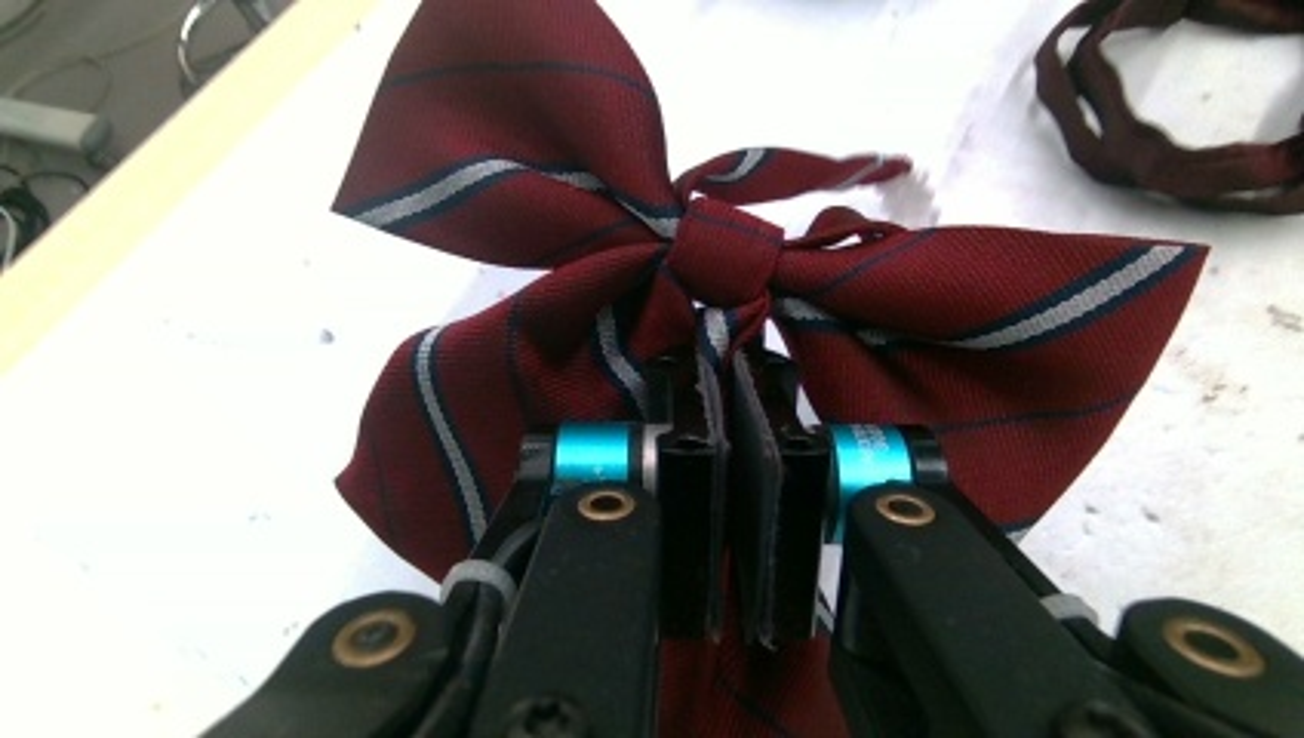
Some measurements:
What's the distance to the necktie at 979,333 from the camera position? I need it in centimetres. I'd say 8.2 centimetres.
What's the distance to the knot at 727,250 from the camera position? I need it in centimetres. I'd say 8.5 centimetres.
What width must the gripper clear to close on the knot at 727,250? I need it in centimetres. Best guess: 1.3 centimetres.
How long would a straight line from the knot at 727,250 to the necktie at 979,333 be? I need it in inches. Around 1.3 inches, point to point.
